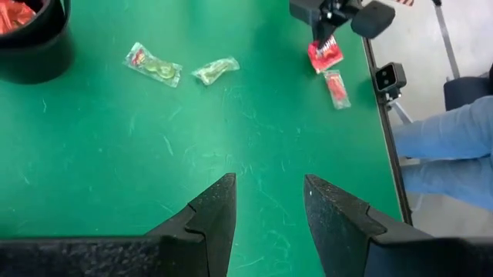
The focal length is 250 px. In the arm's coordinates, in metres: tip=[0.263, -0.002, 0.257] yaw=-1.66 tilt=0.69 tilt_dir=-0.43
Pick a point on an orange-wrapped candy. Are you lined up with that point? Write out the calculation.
Orange-wrapped candy: at (18, 14)
Spot straight below the gripper: (207, 207)
Gap right in the picture ≈ -0.236 m
Gap up in the picture ≈ 0.213 m
Picture right, in the arm's axes = (cos(yaw), sin(yaw)) = (cos(-1.66), sin(-1.66)) = (-0.089, -0.996)
Picture up, in the arm's axes = (-sin(yaw), cos(yaw)) = (0.996, -0.089)
Move = gap right * picture right + gap up * picture up = -0.236 * (-0.089, -0.996) + 0.213 * (0.996, -0.089) = (0.233, 0.216) m
New position = tip + move = (0.263, -0.002) + (0.233, 0.216) = (0.496, 0.214) m
Distance to move = sqrt(0.233^2 + 0.216^2) = 0.318 m
Lined up (within 0.02 m)? 0.318 >= 0.02, so no
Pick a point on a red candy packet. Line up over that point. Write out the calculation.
Red candy packet: at (326, 58)
Spot straight below the gripper: (207, 207)
Gap right in the picture ≈ 0.203 m
Gap up in the picture ≈ 0.264 m
Picture right, in the arm's axes = (cos(yaw), sin(yaw)) = (cos(-1.66), sin(-1.66)) = (-0.089, -0.996)
Picture up, in the arm's axes = (-sin(yaw), cos(yaw)) = (0.996, -0.089)
Move = gap right * picture right + gap up * picture up = 0.203 * (-0.089, -0.996) + 0.264 * (0.996, -0.089) = (0.245, -0.226) m
New position = tip + move = (0.263, -0.002) + (0.245, -0.226) = (0.508, -0.228) m
Distance to move = sqrt(0.245^2 + (-0.226)^2) = 0.333 m
Lined up before moving (within 0.02 m)? 0.333 >= 0.02, so no
